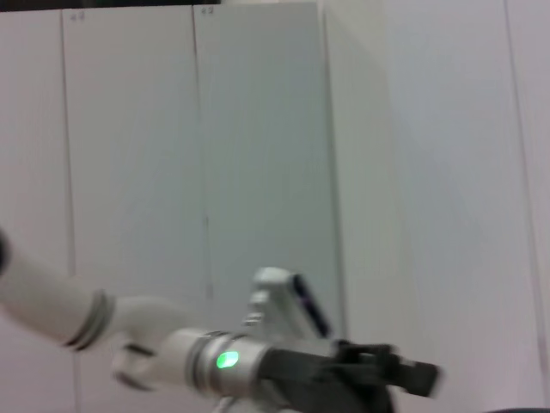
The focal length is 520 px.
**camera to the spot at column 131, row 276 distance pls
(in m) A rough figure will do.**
Maybe 1.46 m.

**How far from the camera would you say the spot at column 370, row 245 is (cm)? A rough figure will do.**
Maybe 120 cm.

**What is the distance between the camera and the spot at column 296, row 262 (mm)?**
Roughly 1480 mm.

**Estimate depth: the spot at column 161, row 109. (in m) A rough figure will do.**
Roughly 1.49 m.

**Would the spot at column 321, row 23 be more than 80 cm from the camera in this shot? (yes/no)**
yes

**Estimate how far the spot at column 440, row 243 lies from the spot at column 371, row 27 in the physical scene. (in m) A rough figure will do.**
I get 0.50 m.

